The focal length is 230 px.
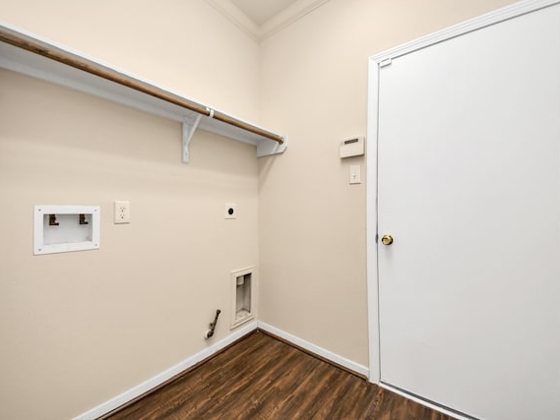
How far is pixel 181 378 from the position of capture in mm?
1422

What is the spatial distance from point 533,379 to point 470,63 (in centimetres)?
150

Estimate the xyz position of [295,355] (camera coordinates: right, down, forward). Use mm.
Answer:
(110, 1057, 1692)

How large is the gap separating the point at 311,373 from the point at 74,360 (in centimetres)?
130

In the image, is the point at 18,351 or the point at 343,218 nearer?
the point at 18,351

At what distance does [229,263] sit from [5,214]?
1.22 meters

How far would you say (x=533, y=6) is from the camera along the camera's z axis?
1.06m

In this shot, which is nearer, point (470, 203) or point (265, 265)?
point (470, 203)

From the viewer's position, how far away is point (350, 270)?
156 centimetres

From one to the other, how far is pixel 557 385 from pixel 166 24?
270 centimetres

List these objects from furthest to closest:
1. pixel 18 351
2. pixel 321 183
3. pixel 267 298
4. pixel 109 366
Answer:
1. pixel 267 298
2. pixel 321 183
3. pixel 109 366
4. pixel 18 351

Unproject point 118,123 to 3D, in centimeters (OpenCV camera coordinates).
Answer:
(-86, -46, 120)

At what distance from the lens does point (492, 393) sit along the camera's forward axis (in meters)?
1.15

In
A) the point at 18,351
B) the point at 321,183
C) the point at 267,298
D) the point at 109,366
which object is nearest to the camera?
the point at 18,351

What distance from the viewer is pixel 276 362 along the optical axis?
1607 mm

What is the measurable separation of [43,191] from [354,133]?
1.67 metres

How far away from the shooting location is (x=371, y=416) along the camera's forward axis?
1.21m

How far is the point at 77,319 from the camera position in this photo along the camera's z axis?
107cm

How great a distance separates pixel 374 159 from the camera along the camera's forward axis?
4.76 feet

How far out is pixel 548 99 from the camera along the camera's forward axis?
1.04 meters

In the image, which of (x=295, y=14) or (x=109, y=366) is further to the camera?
(x=295, y=14)

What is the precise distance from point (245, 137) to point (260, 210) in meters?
0.63

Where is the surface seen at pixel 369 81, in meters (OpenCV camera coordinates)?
(0.55, -0.80, 1.46)
